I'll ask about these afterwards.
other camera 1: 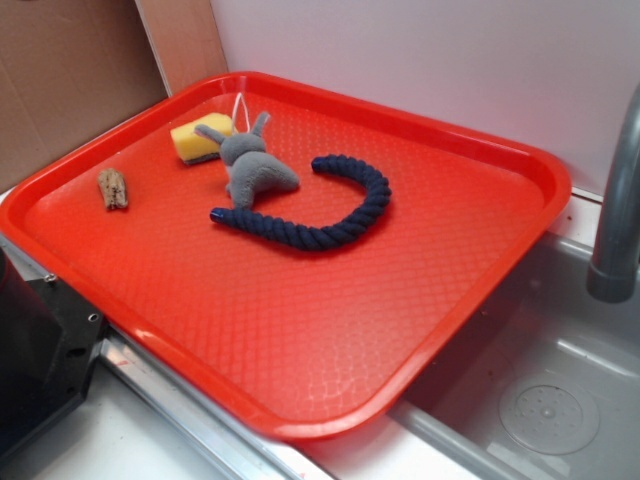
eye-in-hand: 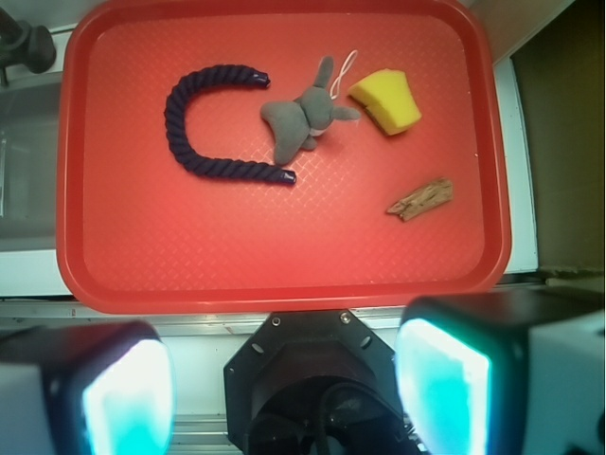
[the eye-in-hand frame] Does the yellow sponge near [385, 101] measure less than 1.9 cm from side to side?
No
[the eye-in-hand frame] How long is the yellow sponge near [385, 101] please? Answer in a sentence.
The real-world length of the yellow sponge near [385, 101] comes to approximately 6 cm.
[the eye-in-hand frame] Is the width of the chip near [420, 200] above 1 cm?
Yes
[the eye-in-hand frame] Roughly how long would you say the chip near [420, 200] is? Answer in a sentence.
Tip to tip, the chip near [420, 200] measures about 6 cm.
